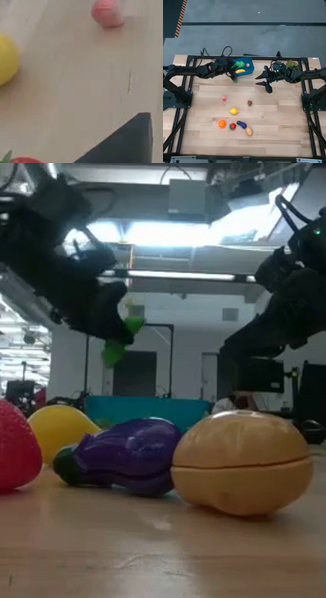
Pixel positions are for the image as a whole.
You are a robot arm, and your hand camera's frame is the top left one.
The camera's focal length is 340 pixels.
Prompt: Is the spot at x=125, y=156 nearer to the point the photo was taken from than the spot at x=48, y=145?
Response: Yes

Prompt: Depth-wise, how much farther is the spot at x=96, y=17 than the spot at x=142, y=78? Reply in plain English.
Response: I'd say 2.2 inches.

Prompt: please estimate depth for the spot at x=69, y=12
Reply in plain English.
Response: The camera is 15.5 inches from the spot at x=69, y=12.

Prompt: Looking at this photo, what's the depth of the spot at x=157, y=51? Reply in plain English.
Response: 12.4 inches or so.

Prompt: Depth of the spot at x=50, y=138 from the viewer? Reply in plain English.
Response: I'd say 11.0 inches.

